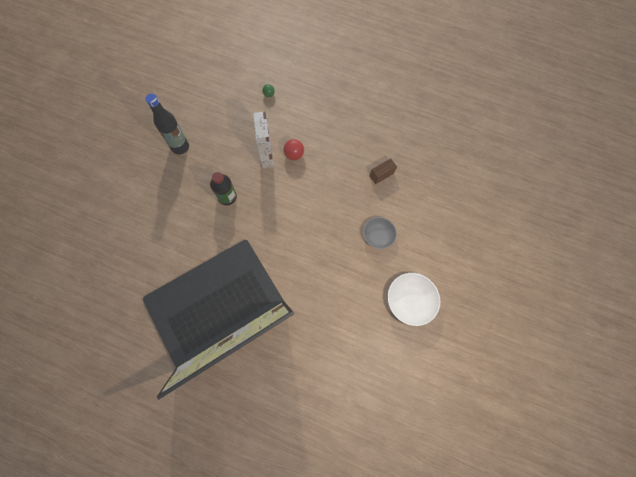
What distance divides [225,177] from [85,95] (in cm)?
64.8

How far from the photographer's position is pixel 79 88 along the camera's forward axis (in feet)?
4.016

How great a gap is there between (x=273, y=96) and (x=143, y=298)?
78.4cm

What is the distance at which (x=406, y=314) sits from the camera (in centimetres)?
101.4

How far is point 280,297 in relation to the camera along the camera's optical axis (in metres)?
1.011

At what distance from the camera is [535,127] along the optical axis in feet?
4.060

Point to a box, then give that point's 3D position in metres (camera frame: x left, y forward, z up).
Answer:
(263, 139), at (0.154, 1.002, 0.280)

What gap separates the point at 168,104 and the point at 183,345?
805 millimetres

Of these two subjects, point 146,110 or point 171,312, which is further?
point 146,110

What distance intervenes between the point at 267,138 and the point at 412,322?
0.656 meters

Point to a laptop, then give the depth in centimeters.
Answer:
[215, 312], 99.1 centimeters

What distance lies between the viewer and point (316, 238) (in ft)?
3.551

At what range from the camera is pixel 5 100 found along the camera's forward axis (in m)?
1.199

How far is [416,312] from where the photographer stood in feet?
3.340

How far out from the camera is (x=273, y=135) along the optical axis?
1.192 meters

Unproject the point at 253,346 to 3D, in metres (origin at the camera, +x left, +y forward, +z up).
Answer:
(0.179, 0.979, -0.297)

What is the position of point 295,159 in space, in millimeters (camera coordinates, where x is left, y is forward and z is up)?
(72, 1134, 253)

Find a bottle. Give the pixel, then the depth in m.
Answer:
(168, 126), 1.024 m

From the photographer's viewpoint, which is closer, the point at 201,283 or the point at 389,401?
the point at 389,401
